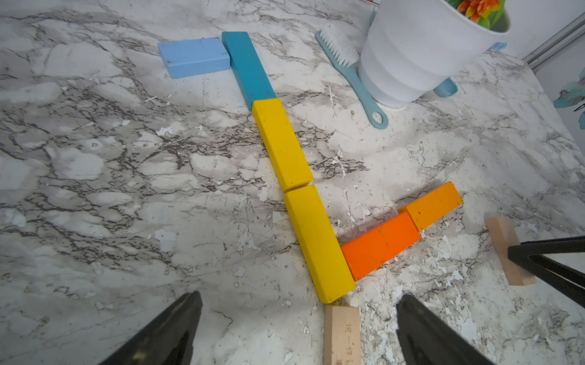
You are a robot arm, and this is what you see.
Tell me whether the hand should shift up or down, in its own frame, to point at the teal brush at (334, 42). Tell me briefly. You'd move up.
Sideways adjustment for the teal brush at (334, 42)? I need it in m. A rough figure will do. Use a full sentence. Relative to the jaws, the side-to-side position of the teal brush at (334, 42) is 0.05 m right.
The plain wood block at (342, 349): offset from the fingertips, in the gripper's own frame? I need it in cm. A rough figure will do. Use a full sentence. The gripper should go 3 cm right, 8 cm down and 2 cm forward.
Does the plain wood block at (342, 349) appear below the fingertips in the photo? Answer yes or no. Yes.
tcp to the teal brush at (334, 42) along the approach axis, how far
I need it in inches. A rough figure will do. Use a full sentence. Along the tool axis, the teal brush at (334, 42) sits beyond the tool tip by 11 in.
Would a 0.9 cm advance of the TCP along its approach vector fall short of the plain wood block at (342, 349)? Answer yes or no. yes
